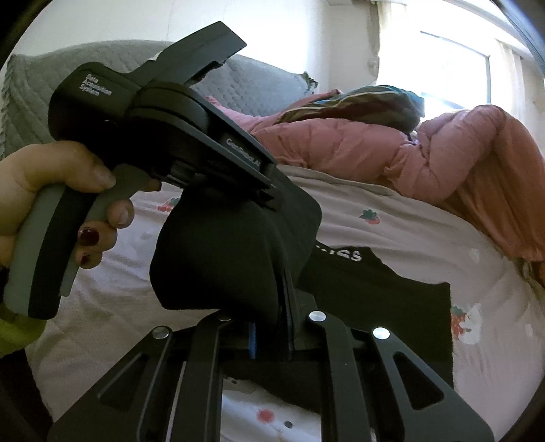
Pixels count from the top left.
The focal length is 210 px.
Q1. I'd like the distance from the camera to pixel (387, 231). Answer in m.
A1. 0.376

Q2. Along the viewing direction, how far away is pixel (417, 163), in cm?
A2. 41.9

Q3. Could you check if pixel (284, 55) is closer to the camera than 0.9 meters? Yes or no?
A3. no

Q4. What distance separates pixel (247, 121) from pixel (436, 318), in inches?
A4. 34.9

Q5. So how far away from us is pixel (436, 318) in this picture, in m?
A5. 0.189

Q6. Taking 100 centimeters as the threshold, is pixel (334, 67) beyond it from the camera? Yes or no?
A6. yes

